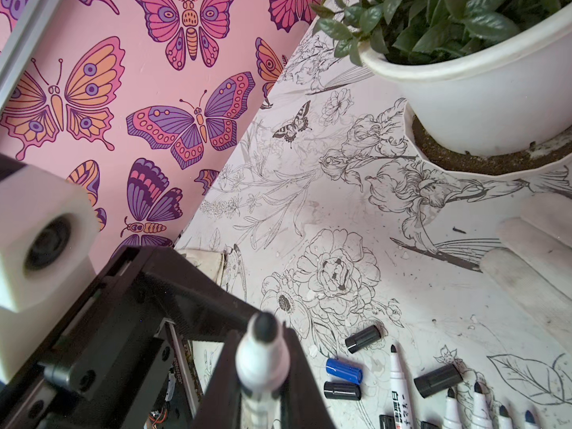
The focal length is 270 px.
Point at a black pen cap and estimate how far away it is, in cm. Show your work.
Location: (442, 378)
Opposite edges: (417, 389), (458, 371)
Span in pixels = sqrt((458 - 417)^2 + (389 - 371)^2) = 45 px
Actual span: about 3.5 cm
Depth = focal length * actual span / span in pixels = 270 * 3.5 / 45 = 21.0 cm
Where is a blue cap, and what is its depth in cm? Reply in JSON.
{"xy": [342, 370], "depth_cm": 26.9}
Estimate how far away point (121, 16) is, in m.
0.480
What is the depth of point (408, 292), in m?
0.265
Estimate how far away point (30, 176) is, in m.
0.082
